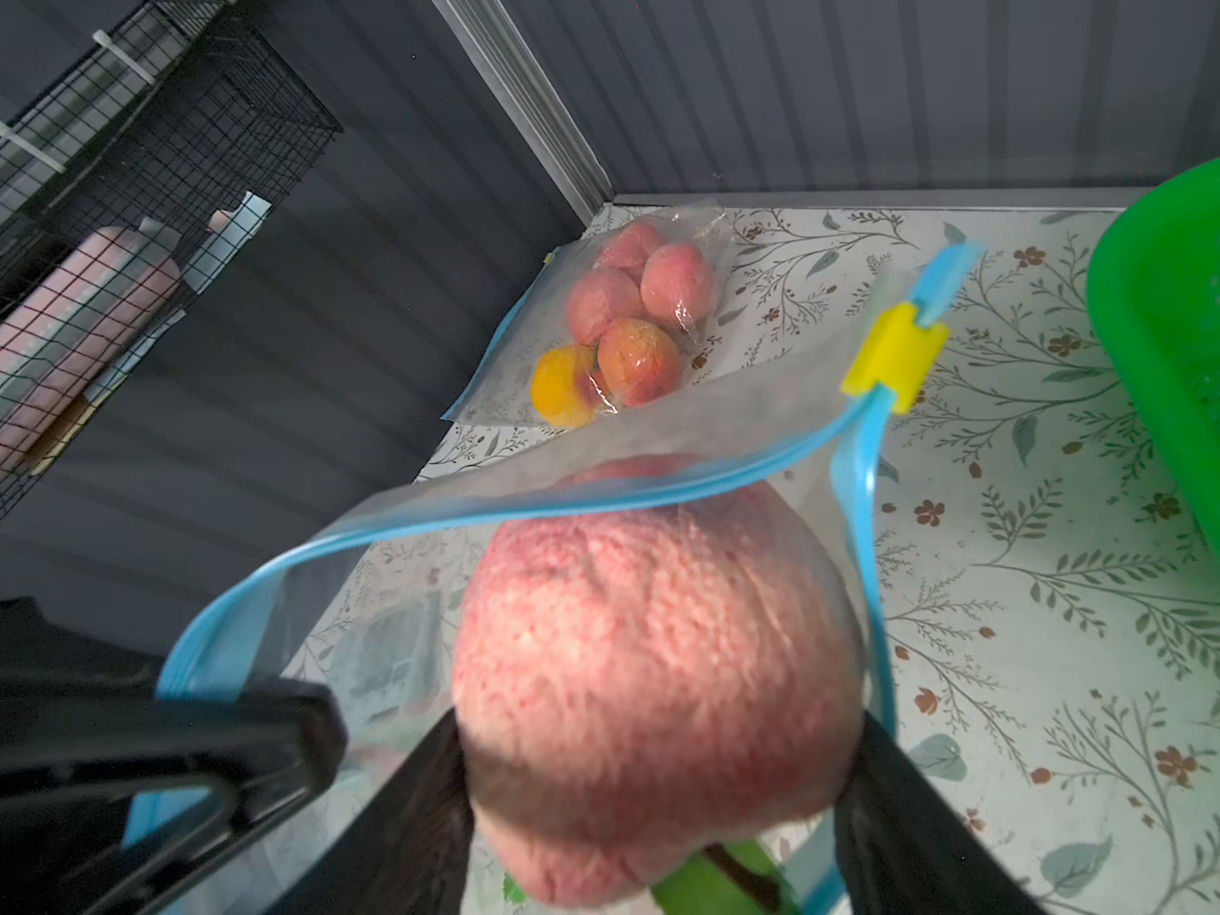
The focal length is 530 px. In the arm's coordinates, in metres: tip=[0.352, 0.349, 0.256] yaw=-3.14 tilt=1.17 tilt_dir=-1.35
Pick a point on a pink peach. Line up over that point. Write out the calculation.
Pink peach: pixel (650, 676)
Going straight down, the gripper lands at: (666, 736)
Gap right in the picture ≈ 0.010 m (measured parallel to the ground, though from here the point appears left of the landing spot)
Gap up in the picture ≈ 0.003 m
Picture right, in the arm's axes = (cos(yaw), sin(yaw)) = (cos(-3.14), sin(-3.14)) = (-1.000, -0.002)
Picture up, in the arm's axes = (-sin(yaw), cos(yaw)) = (0.002, -1.000)
Move = gap right × picture right + gap up × picture up = 0.010 × (-1.000, -0.002) + 0.003 × (0.002, -1.000) = (-0.010, -0.003) m
Target = tip + move = (0.352, 0.349) + (-0.010, -0.003) = (0.342, 0.346) m
Distance to move = √((-0.010)² + (-0.003)²) = 0.010 m
Lined up to begin with (within 0.02 m)? 0.010 < 0.02, so yes
